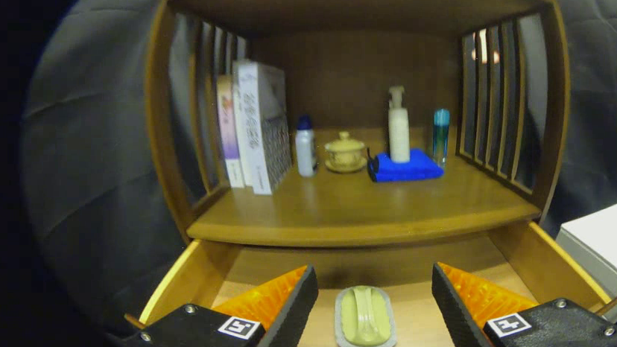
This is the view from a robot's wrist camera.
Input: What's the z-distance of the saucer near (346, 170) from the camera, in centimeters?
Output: 47.9 cm
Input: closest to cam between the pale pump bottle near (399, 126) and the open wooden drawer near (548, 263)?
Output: The open wooden drawer
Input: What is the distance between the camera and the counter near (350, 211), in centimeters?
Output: 34.0 cm
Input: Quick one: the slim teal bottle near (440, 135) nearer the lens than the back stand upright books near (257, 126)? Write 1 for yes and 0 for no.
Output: 0
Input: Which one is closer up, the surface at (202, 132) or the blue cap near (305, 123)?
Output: The surface at (202, 132)
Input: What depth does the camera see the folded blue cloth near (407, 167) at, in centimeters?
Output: 42.6 cm
